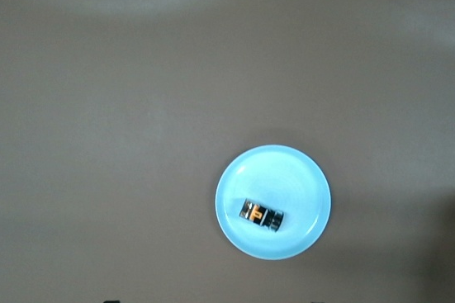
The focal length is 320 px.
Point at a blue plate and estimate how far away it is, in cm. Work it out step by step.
Location: (274, 175)
Opposite edges: (215, 202), (330, 202)
Size in pixels = 330 - 215 = 115 px
True size ≈ 18.7 cm
Depth = focal length * true size / size in pixels = 320 * 18.7 / 115 = 52.0 cm
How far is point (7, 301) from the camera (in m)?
0.588
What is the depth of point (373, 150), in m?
0.519
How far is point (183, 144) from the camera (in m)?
0.541
